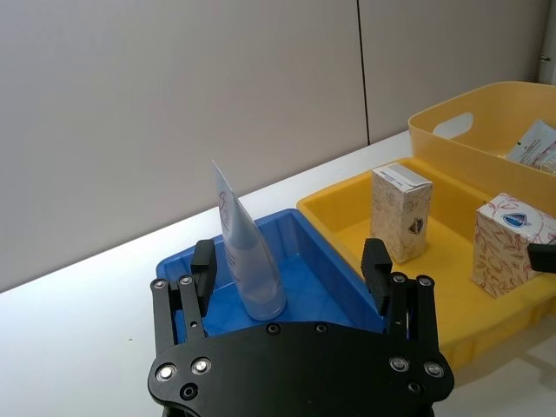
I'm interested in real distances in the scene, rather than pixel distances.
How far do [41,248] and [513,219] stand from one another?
0.541 m

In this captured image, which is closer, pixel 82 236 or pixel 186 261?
pixel 186 261

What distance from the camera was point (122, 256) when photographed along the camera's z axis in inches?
18.91

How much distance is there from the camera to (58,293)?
0.434 m

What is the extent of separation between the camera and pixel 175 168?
0.500 meters

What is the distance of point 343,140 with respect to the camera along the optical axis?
0.654m

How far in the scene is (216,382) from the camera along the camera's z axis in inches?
4.05

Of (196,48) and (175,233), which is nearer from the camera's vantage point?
(196,48)

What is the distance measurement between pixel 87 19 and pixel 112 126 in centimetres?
11.9

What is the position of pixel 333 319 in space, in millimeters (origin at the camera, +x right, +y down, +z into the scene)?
(53, 105, 326)

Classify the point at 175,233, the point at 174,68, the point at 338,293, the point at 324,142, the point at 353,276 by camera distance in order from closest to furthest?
the point at 353,276, the point at 338,293, the point at 174,68, the point at 175,233, the point at 324,142

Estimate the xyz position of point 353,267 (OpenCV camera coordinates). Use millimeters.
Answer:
(64, 49, 290)

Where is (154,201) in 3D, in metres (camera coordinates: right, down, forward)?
(-0.183, -0.013, 0.508)

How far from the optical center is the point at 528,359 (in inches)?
11.30

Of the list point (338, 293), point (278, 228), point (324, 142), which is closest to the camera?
point (338, 293)

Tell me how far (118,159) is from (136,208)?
0.267ft

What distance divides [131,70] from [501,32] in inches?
29.03

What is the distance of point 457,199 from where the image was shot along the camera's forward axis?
0.386 meters

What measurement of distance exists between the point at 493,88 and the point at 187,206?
0.493 metres

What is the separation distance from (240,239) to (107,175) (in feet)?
0.930

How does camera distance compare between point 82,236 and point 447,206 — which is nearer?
point 447,206

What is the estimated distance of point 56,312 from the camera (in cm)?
40.8

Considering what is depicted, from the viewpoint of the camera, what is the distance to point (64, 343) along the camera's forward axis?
1.214 feet
